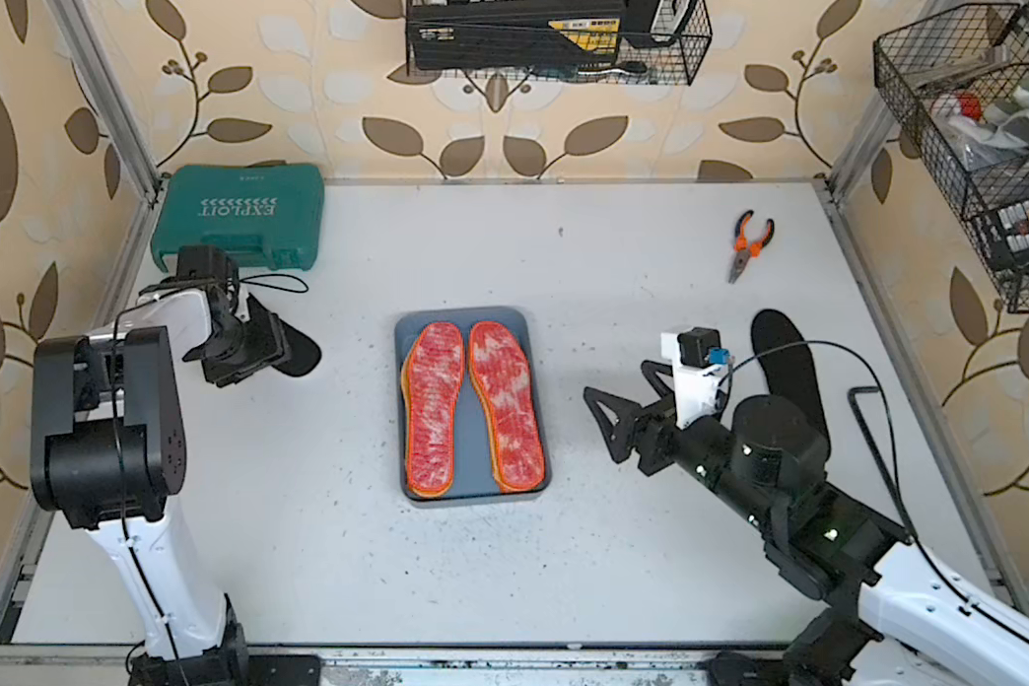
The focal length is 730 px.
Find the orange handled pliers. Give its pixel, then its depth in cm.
(744, 247), 113.1 cm
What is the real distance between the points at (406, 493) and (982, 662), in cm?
56.6
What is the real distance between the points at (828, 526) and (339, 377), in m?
0.622
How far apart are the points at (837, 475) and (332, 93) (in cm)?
84.3
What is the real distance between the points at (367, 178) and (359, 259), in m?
0.200
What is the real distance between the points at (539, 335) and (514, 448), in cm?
19.1
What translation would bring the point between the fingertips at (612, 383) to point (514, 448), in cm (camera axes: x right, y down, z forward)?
-9.4, 10.3, 12.4
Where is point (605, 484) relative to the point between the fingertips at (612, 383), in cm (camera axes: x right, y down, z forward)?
1.8, 14.5, 11.8
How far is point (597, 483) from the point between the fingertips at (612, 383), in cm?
19.2
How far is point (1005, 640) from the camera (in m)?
0.491
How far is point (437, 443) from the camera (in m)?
0.914
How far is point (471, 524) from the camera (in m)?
0.874
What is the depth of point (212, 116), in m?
1.163
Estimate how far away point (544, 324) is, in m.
1.055
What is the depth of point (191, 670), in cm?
64.7
